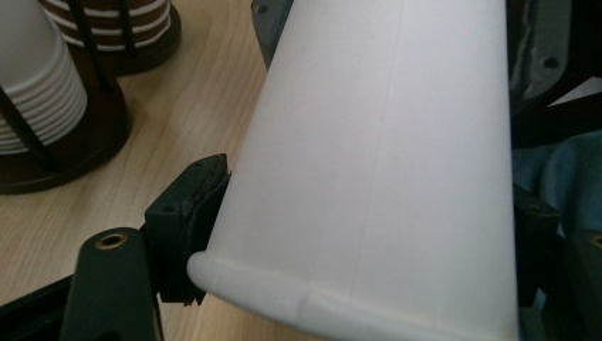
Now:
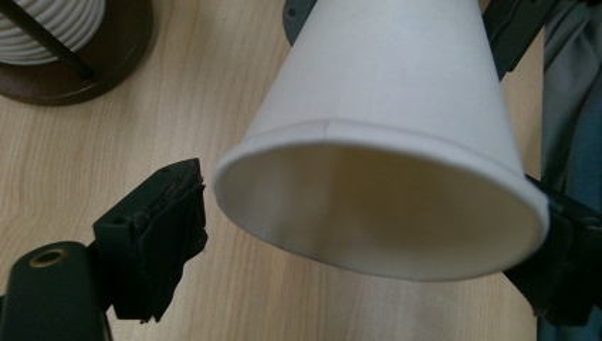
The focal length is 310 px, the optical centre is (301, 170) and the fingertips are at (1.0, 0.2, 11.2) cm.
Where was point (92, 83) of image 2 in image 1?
[53, 174]
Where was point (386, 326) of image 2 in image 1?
out of view
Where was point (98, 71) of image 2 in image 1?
[62, 165]
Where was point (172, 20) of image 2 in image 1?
[142, 129]
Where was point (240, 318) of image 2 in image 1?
out of view
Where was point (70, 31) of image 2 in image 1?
[47, 128]
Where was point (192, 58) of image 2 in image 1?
[155, 161]
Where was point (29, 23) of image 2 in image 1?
[14, 117]
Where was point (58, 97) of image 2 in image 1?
[13, 185]
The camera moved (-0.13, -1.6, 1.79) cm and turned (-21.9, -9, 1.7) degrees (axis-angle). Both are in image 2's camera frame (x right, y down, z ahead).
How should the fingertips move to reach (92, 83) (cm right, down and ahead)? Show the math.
Match in image 1: (53, 174)
Lens distortion: small, but there's too little parallax to triangulate reliably
Depth by eye ≈ 16.6 cm
Right of the camera = (x - centre x) * depth / focal length = (92 - 301) * 16.6 / 310 = -11.2 cm
Down from the camera = (y - centre y) * depth / focal length = (83 - 170) * 16.6 / 310 = -4.7 cm
From the fingertips = (right, down, depth) - fingertips = (-11.2, -4.7, 16.6) - (1.0, 0.2, 11.2) = (-12.2, -4.9, 5.4) cm
Between the fingers? no
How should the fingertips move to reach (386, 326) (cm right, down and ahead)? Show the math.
Match in image 1: out of view, so can't triangulate
Depth by eye ≈ 17.6 cm
Right of the camera = (x - centre x) * depth / focal length = (386 - 301) * 17.6 / 310 = 4.8 cm
Down from the camera = (y - centre y) * depth / focal length = (326 - 170) * 17.6 / 310 = 8.9 cm
From the fingertips = (right, down, depth) - fingertips = (4.8, 8.9, 17.6) - (1.0, 0.2, 11.2) = (3.8, 8.7, 6.4) cm
Between the fingers? no
